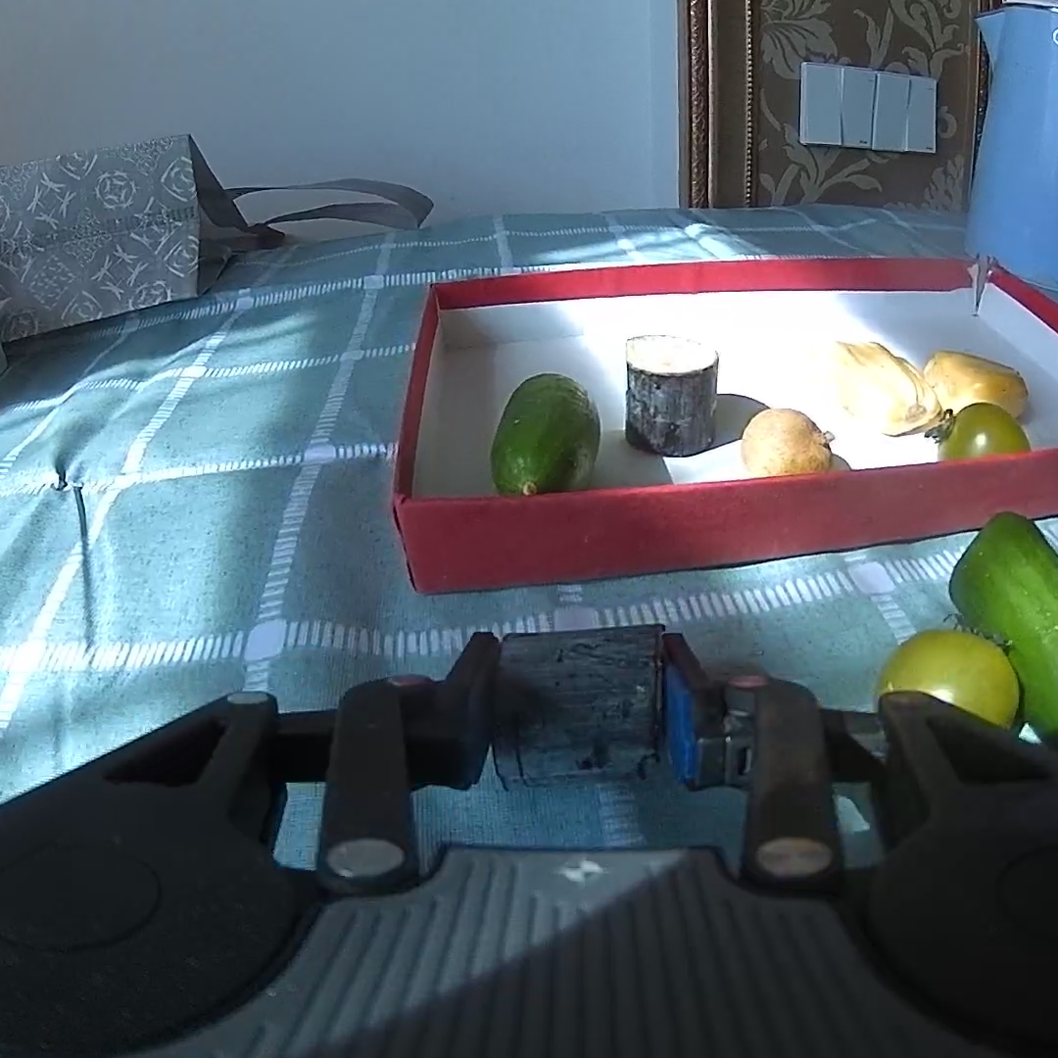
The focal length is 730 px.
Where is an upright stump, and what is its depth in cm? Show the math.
Position in the image: (670, 394)
Endpoints: (672, 336), (672, 456)
Apparent span = 456 - 336 = 120 px
True span ~ 4.4 cm
Depth = focal length * true span / apparent span = 730 * 4.4 / 120 = 26.8 cm
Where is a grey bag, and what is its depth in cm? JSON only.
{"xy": [56, 250], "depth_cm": 40.1}
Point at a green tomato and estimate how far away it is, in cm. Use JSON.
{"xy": [946, 678], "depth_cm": 13.9}
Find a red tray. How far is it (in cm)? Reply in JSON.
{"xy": [799, 524], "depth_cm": 20.6}
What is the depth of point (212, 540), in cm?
22.7
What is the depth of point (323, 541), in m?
0.226
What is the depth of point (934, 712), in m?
0.087
